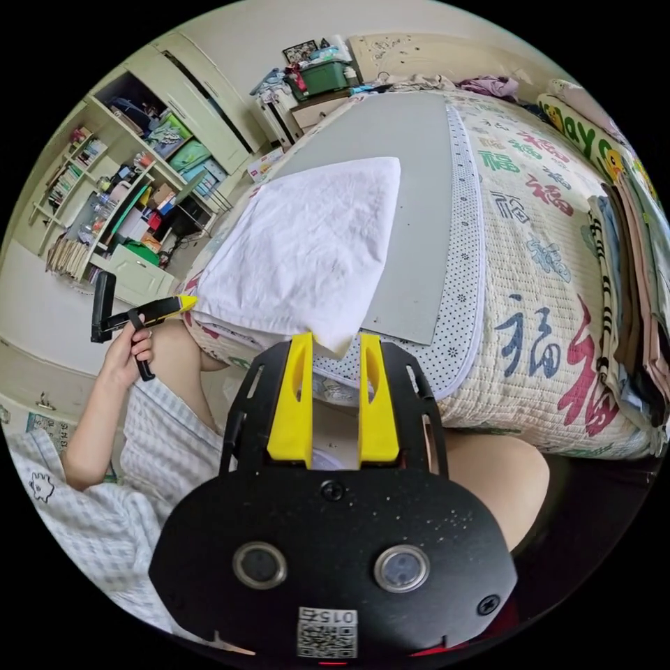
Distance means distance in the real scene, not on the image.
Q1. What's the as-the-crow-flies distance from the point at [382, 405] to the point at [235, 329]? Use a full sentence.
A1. distance from the point at [382, 405] to the point at [235, 329] is roughly 13.5 inches

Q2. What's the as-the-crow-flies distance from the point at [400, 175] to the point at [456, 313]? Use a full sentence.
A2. distance from the point at [400, 175] to the point at [456, 313] is roughly 12.8 inches

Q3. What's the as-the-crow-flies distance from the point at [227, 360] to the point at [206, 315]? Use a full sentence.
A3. distance from the point at [227, 360] to the point at [206, 315] is roughly 6.5 inches

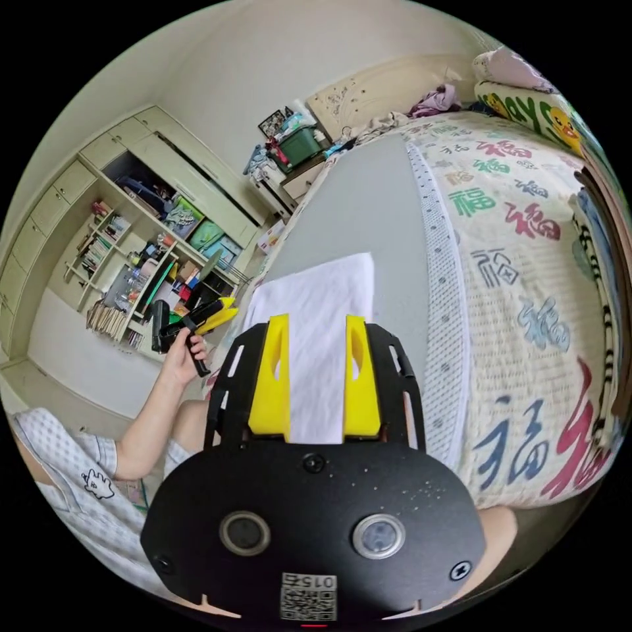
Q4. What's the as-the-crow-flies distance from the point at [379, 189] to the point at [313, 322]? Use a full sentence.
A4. distance from the point at [379, 189] to the point at [313, 322] is roughly 21.4 inches

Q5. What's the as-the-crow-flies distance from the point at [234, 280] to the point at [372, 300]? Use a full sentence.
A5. distance from the point at [234, 280] to the point at [372, 300] is roughly 100.5 inches

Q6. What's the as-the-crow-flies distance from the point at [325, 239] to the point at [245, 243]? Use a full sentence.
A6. distance from the point at [325, 239] to the point at [245, 243] is roughly 103.0 inches

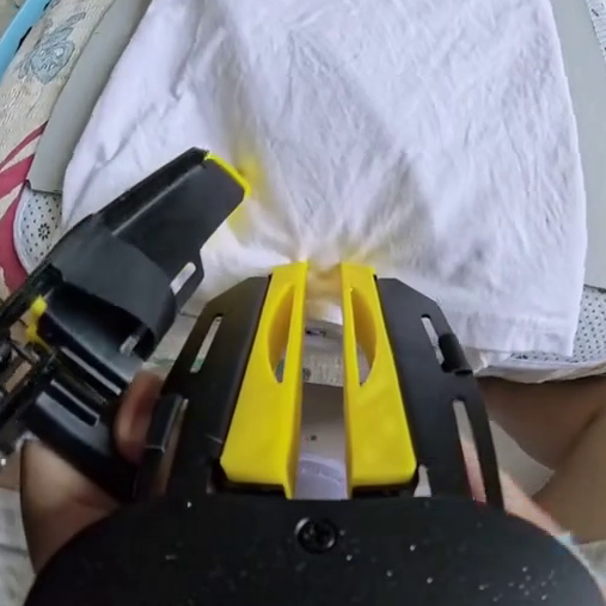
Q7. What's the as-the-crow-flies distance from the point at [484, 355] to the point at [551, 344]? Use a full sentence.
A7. distance from the point at [484, 355] to the point at [551, 344] is roughly 2.2 inches

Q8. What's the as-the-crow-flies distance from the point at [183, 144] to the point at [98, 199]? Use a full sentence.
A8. distance from the point at [183, 144] to the point at [98, 199] is roughly 2.6 inches

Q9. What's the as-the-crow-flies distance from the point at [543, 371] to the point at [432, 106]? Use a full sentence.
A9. distance from the point at [543, 371] to the point at [432, 106] is roughly 10.2 inches

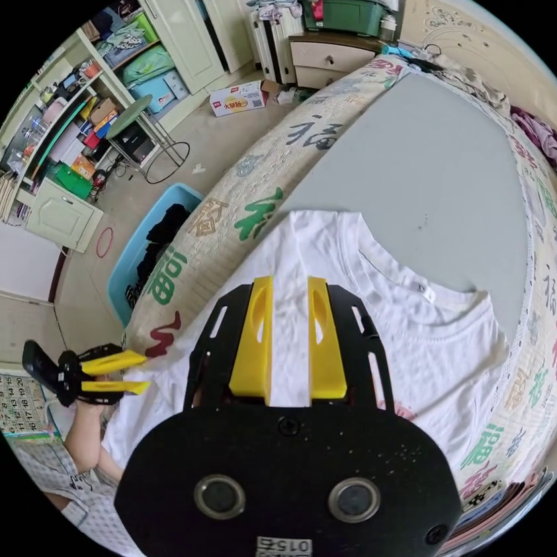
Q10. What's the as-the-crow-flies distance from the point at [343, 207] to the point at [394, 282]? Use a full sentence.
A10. distance from the point at [343, 207] to the point at [394, 282] is roughly 5.8 inches

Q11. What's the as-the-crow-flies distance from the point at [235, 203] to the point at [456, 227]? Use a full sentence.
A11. distance from the point at [235, 203] to the point at [456, 227] is roughly 17.1 inches

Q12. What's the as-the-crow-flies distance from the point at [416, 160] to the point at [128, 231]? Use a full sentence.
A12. distance from the point at [416, 160] to the point at [128, 231] is roughly 69.1 inches

